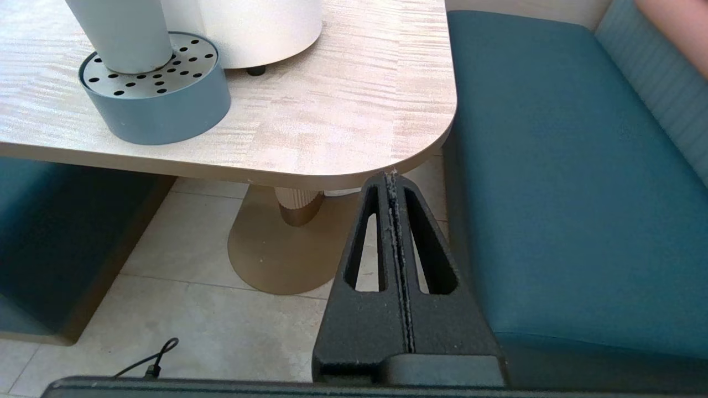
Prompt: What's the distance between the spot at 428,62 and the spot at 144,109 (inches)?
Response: The distance from the spot at 428,62 to the spot at 144,109 is 11.9 inches.

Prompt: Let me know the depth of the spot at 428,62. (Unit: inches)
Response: The spot at 428,62 lies at roughly 16.4 inches from the camera.

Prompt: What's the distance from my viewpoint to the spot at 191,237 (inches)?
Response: The spot at 191,237 lies at roughly 43.1 inches from the camera.

